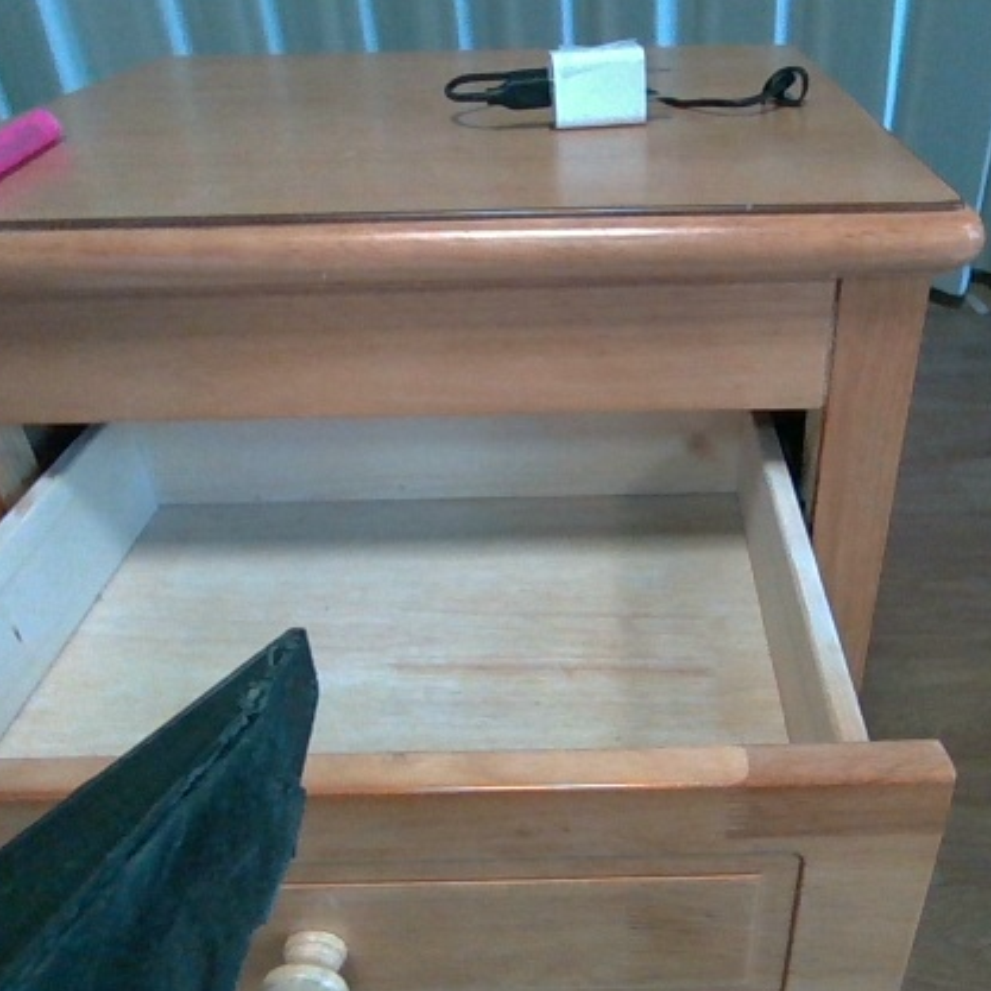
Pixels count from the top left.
Measured sideways from the fingers, the position of the drawer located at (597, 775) is 12 millimeters to the left.
To line up on the drawer, the camera view shows the gripper should go down.
Depth-wise, along the approach, the drawer lies in front of the fingers by 98 millimeters.
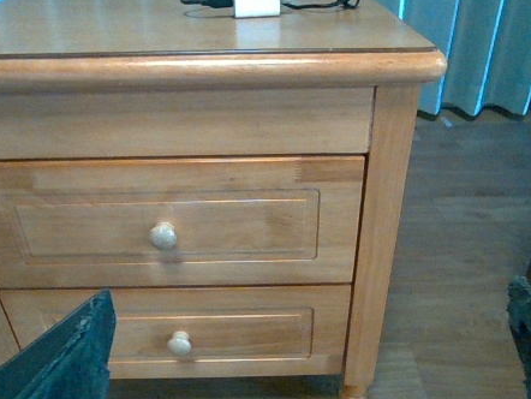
Measured sideways from the fingers, the position of the drawer located at (251, 221) is 21 millimeters to the left.
Depth-wise, along the approach, the drawer located at (251, 221) lies in front of the fingers by 305 millimeters.
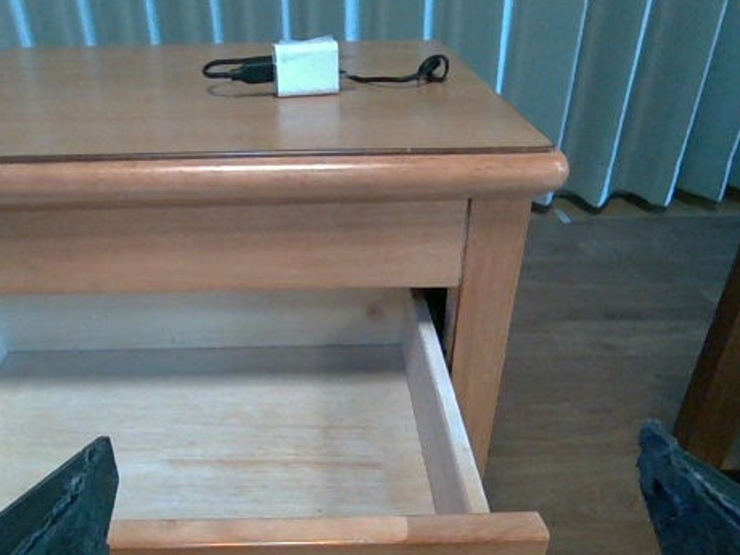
Measured sideways from the fingers, the position of the drawer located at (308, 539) is 11 millimeters to the left.
Depth-wise, along the approach, the drawer lies in front of the fingers by 96 millimeters.
